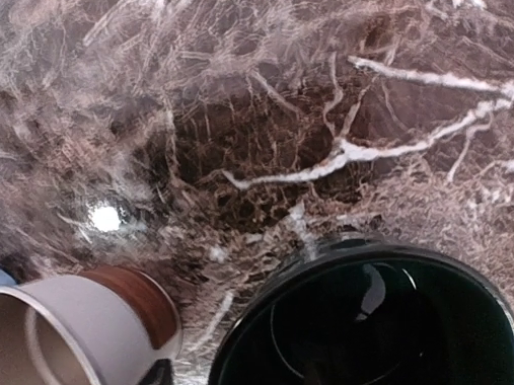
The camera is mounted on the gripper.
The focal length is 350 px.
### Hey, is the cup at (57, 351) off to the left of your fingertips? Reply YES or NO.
YES

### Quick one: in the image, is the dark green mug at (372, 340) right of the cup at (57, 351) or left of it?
Right

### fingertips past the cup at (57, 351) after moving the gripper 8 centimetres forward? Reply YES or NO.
YES

